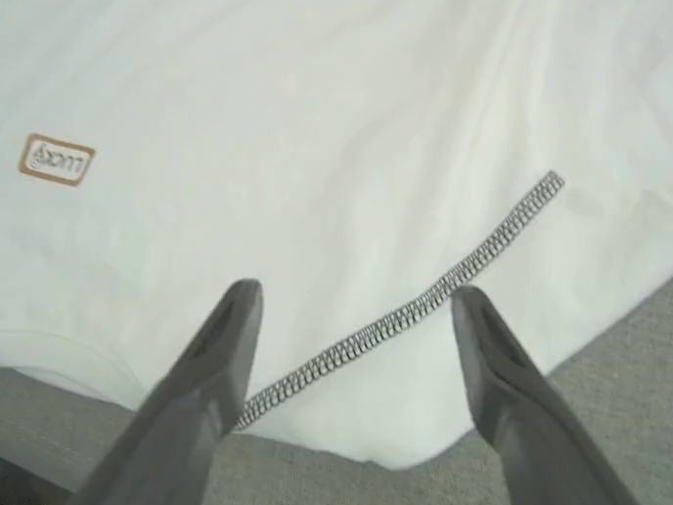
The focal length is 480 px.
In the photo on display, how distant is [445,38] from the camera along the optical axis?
0.201m

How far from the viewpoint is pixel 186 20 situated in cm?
23.2

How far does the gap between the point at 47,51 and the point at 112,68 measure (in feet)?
0.144

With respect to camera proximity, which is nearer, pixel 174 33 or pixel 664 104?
pixel 664 104

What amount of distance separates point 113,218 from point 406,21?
0.151 metres

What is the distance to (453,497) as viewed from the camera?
15.1cm

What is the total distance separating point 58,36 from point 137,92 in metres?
0.067

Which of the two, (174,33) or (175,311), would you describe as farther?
(174,33)

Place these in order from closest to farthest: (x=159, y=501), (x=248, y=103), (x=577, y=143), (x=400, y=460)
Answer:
(x=159, y=501) → (x=400, y=460) → (x=577, y=143) → (x=248, y=103)

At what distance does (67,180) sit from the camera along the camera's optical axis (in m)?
0.211

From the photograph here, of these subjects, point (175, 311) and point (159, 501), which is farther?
point (175, 311)

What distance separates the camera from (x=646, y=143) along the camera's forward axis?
6.83 inches

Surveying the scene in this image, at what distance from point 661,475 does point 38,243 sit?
243 mm

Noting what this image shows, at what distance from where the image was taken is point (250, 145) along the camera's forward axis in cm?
20.0

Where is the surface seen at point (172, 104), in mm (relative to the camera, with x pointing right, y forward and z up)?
(-74, 215, 66)

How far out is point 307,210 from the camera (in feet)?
0.606

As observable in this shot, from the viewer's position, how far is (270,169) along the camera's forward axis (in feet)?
0.636

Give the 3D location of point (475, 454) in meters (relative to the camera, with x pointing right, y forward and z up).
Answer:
(0.044, 0.152, -0.064)

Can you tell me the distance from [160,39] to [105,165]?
70 millimetres

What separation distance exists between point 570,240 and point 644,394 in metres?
0.053

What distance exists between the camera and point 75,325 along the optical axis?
18.8 cm

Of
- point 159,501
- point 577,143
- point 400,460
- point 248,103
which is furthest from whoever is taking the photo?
point 248,103

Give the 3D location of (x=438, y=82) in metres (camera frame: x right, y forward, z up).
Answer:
(0.041, 0.193, 0.068)
